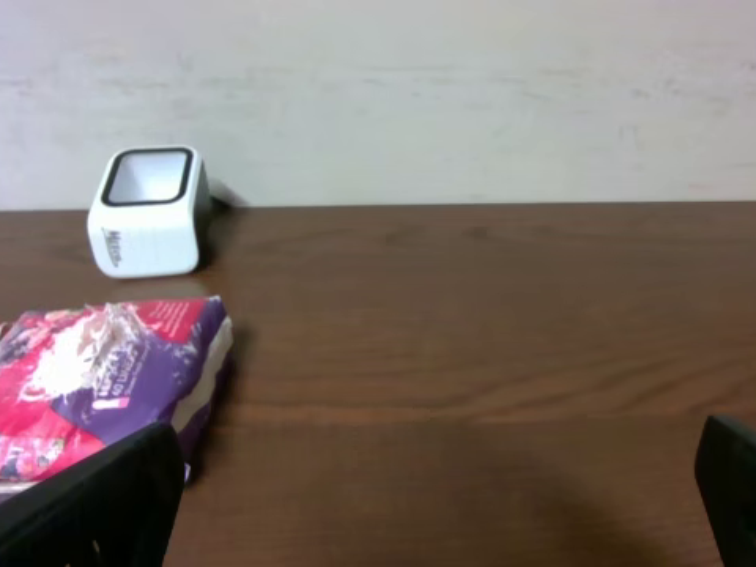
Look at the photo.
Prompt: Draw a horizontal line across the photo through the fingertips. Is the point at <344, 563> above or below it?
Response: below

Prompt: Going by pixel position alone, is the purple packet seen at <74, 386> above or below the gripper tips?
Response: above

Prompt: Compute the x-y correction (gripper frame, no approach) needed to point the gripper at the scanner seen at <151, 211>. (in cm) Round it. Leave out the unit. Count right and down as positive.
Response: (-24, 6)

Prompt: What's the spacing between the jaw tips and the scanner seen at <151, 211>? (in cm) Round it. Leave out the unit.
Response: 43

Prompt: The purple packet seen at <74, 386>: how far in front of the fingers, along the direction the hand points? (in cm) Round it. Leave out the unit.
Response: 14

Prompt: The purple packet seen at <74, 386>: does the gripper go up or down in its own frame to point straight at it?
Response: down

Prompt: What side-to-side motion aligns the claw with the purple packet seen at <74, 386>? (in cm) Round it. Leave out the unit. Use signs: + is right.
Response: -18

